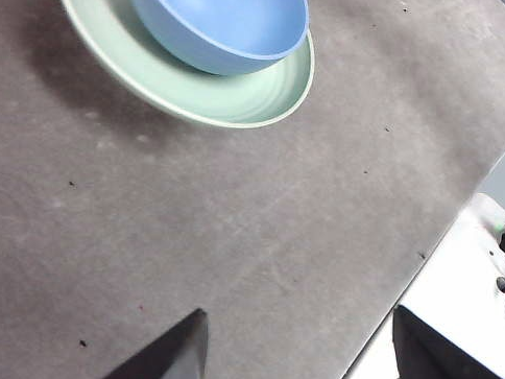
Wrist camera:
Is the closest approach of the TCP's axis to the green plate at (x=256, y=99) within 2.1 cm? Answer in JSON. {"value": false}
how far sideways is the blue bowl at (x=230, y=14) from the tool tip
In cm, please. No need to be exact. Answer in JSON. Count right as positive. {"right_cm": -7}
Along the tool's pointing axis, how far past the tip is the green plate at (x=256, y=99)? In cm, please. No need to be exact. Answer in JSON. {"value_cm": 33}
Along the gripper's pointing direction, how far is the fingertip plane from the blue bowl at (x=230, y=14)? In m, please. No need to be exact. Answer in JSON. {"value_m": 0.37}
